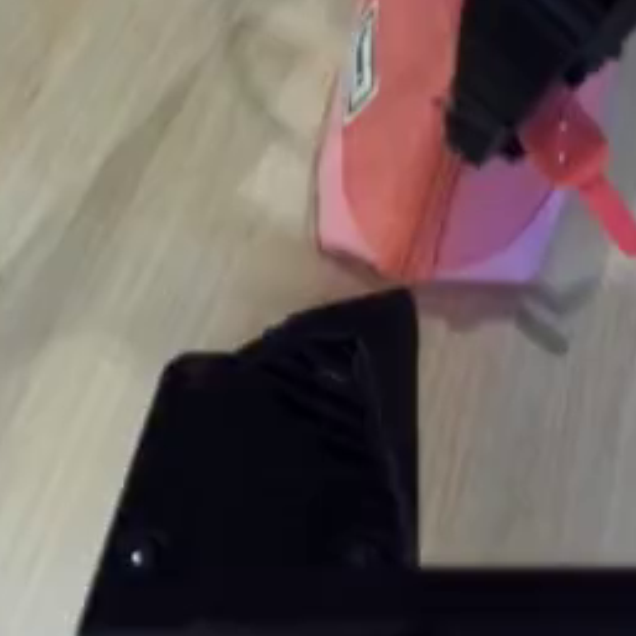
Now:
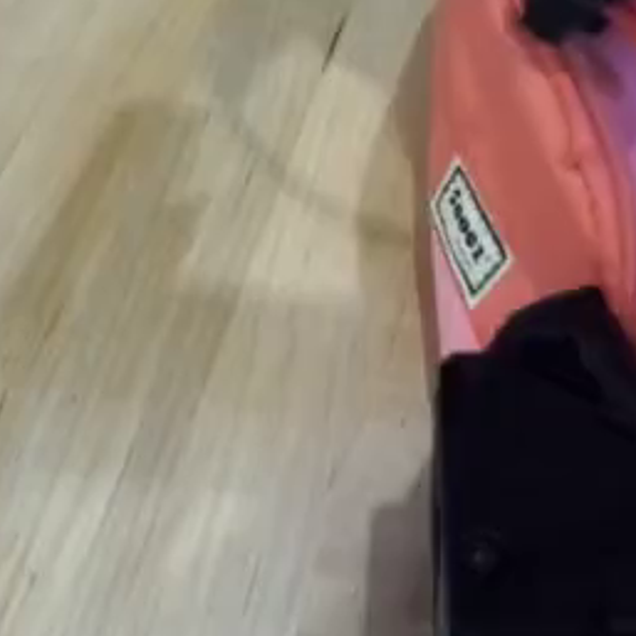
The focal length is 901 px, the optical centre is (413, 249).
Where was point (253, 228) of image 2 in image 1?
[209, 39]
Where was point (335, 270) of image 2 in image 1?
[274, 78]
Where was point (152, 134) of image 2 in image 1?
out of view
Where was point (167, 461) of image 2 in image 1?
[115, 207]
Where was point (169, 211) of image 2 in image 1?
[140, 19]
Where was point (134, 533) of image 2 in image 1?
[83, 256]
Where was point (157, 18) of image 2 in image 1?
out of view
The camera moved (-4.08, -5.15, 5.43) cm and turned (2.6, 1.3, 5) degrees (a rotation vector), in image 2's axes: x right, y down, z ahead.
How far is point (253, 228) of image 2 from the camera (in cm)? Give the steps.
In image 1: (209, 39)
Lens distortion: small
Corrected for the turn = (209, 39) rotated by (-2.6, -1.3, -5) degrees = (174, 100)
Parallax in y = 100 - 228 = -128 px
Pixels from centre = 100 - 249 = -149 px
Depth = (focal length × move down - pixels from centre × move ahead) / parallax = (901 × (-5.15) - (-149) × 5.43) / (-128) = (-4640.15 - (-809.07)) / (-128) = -3831.08 / (-128) = 29.9 cm
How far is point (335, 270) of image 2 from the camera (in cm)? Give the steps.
In image 1: (274, 78)
Lens distortion: small
Corrected for the turn = (274, 78) rotated by (-2.6, -1.3, -5) degrees = (242, 133)
Parallax in y = 133 - 270 = -137 px
Pixels from centre = 133 - 249 = -116 px
Depth = (focal length × move down - pixels from centre × move ahead) / parallax = (901 × (-5.15) - (-116) × 5.43) / (-137) = (-4640.15 - (-629.88)) / (-137) = -4010.27 / (-137) = 29.3 cm
